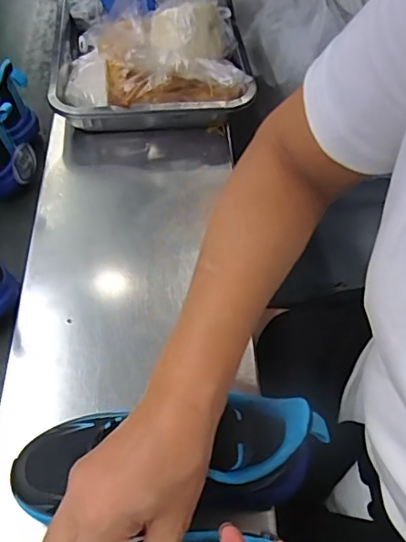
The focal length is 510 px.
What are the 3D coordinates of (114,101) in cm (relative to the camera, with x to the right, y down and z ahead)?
(-11.0, -20.5, 62.9)

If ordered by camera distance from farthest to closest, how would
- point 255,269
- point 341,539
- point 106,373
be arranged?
1. point 106,373
2. point 341,539
3. point 255,269

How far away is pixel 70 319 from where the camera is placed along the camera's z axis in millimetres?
502

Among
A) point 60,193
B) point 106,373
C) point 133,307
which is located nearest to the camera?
point 106,373

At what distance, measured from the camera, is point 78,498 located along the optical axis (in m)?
0.256

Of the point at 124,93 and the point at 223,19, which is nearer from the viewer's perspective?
the point at 124,93

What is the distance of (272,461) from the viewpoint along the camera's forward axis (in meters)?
0.344

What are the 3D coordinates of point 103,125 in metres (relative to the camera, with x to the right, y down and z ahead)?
(-0.128, -0.185, 0.656)

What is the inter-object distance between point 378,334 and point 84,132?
0.530 m

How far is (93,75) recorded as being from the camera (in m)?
0.668

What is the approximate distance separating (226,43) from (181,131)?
0.146 m

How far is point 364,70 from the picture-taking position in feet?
0.890

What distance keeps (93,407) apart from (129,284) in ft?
0.466

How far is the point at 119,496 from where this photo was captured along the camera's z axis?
0.255 meters

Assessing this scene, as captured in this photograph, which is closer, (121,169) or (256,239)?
(256,239)

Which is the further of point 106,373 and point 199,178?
point 199,178

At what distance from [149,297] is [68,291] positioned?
83 mm

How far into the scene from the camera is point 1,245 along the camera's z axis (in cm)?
66.9

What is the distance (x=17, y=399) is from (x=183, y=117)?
1.311 feet

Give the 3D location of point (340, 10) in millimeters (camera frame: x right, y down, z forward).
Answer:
(273, -518, 1060)

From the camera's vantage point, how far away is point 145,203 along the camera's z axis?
0.629 m

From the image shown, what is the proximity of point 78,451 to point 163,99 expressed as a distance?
44.4 cm

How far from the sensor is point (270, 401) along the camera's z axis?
367 millimetres
